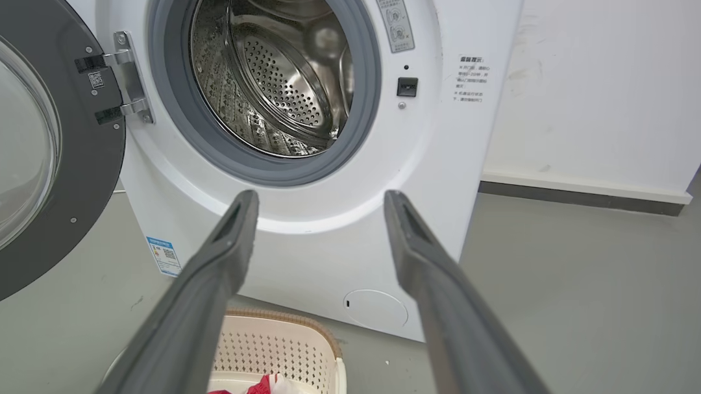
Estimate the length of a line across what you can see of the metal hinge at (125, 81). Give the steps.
Physical size ≈ 11.5 cm
Edge pixels: (113, 36), (135, 114)
Size in the image = √((135 − 113)² + (114 − 36)²) = 81 px
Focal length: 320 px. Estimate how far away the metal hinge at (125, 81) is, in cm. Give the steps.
Depth = focal length × physical size / size in the image = 320 × 11.5 / 81 = 45.4 cm
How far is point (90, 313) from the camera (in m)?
0.705
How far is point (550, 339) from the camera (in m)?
0.598
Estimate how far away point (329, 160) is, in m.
0.458
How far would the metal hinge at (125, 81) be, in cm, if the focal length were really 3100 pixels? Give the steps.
Depth = focal length × physical size / size in the image = 3100 × 11.5 / 81 = 440.1 cm
